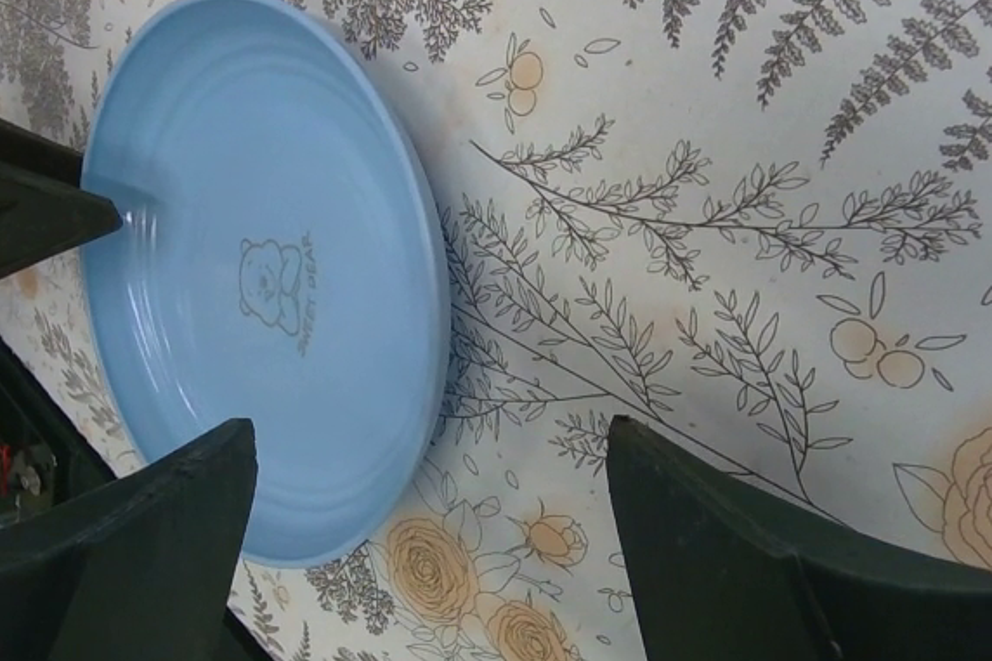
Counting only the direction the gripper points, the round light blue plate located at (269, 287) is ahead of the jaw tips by 4.0 in.
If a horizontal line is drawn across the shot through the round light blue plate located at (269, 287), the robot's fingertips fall below it.
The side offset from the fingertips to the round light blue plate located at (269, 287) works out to 2.5 in left.
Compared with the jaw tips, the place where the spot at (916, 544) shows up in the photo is lower.
